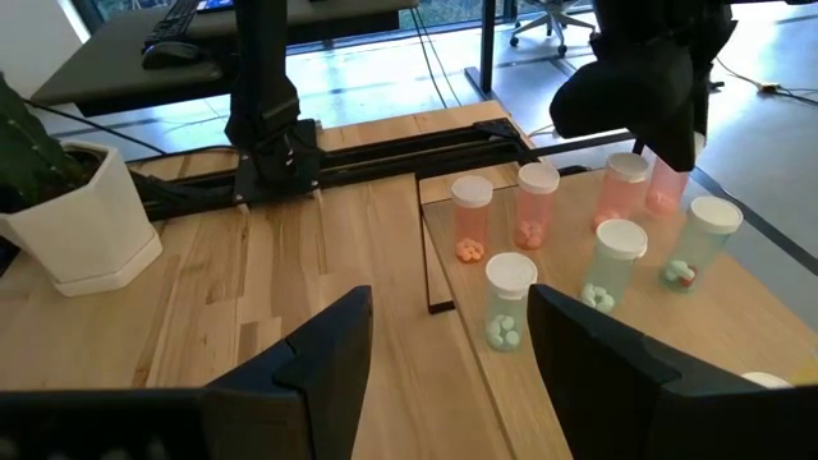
For the white cap near (x=509, y=267), the width is 0.025 m.
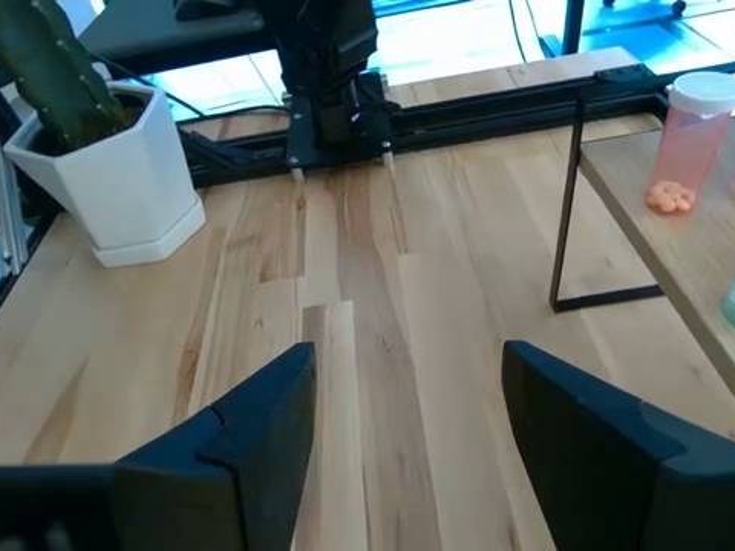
For the pink bottle near (x=705, y=94), the width is 0.025 m.
